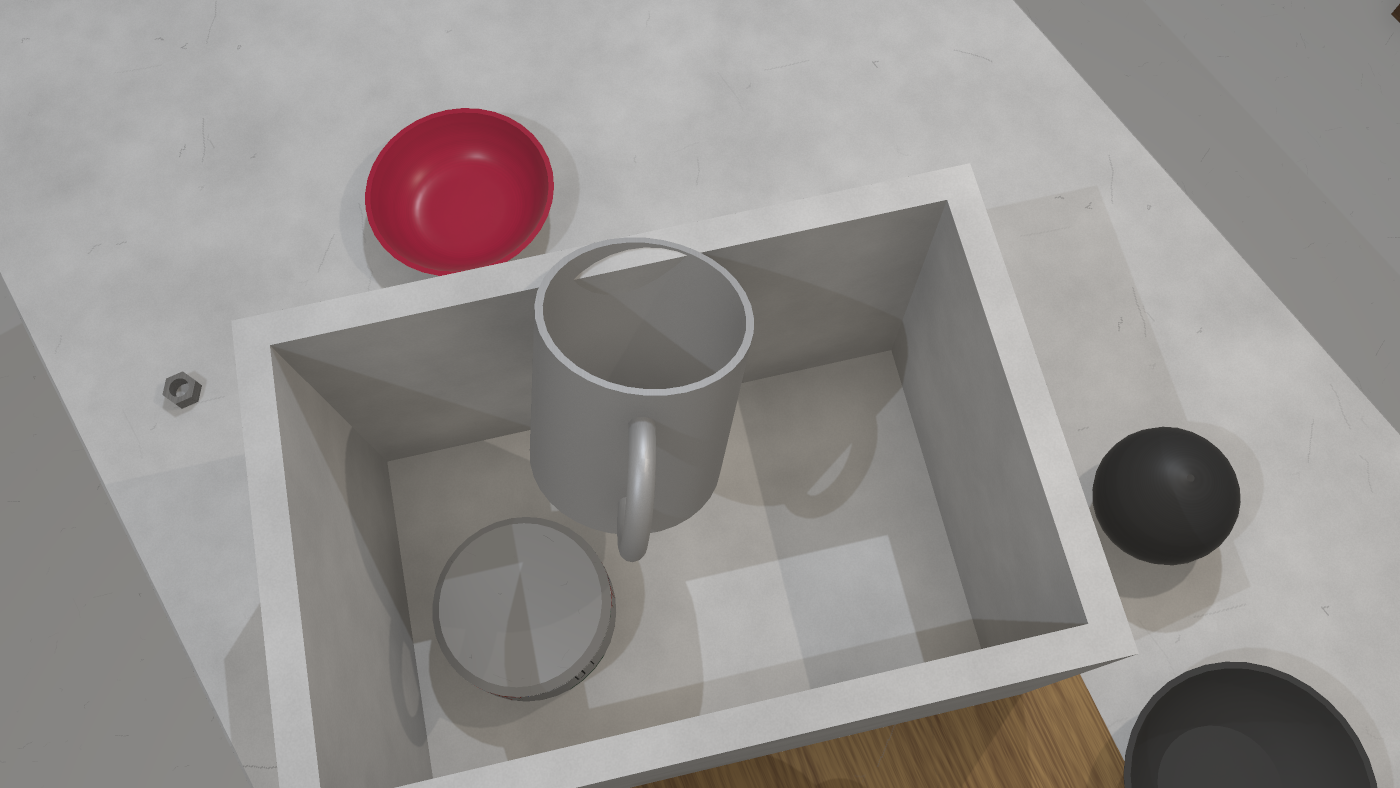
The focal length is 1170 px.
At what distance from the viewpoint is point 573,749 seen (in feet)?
1.32

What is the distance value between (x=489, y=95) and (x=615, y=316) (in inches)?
10.13

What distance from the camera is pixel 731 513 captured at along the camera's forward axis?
23.62 inches

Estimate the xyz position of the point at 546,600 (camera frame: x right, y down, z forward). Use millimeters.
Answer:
(-72, 97, 552)

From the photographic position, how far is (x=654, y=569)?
0.59 m

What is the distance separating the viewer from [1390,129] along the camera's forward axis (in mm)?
1677

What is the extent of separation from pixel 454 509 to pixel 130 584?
3.597 ft

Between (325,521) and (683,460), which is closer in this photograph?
(683,460)

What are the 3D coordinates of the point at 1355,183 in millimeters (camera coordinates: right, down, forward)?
(923, -296, 1651)

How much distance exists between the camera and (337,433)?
526 millimetres

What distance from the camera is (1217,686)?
1.802 ft

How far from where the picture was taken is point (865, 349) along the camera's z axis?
61.7 cm

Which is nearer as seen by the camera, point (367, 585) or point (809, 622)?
point (367, 585)

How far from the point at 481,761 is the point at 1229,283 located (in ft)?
1.53

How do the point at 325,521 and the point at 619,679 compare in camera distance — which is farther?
the point at 619,679

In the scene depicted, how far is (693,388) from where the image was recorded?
0.42 meters

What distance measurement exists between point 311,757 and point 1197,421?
461 mm
